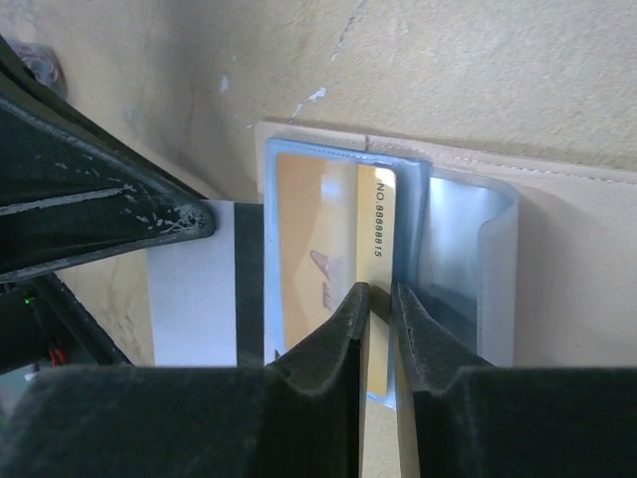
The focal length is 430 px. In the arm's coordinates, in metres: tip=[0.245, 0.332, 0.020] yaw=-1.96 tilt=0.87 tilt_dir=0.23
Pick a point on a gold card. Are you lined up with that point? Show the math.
Gold card: pixel (336, 194)
Spot straight below the gripper: (380, 289)
Gap right in the picture ~ -0.017 m
Gap up in the picture ~ 0.032 m
Picture right, in the arm's axes = (cos(yaw), sin(yaw)) = (cos(-1.96), sin(-1.96)) = (-0.379, -0.925)
Picture up, in the arm's axes = (-sin(yaw), cos(yaw)) = (0.925, -0.379)
Move = gap right * picture right + gap up * picture up = -0.017 * (-0.379, -0.925) + 0.032 * (0.925, -0.379) = (0.036, 0.004) m
Target = tip + move = (0.245, 0.332) + (0.036, 0.004) = (0.281, 0.336) m
Length of the move = sqrt(0.036**2 + 0.004**2) = 0.036 m
Lined up (within 0.02 m)? 0.036 >= 0.02, so no
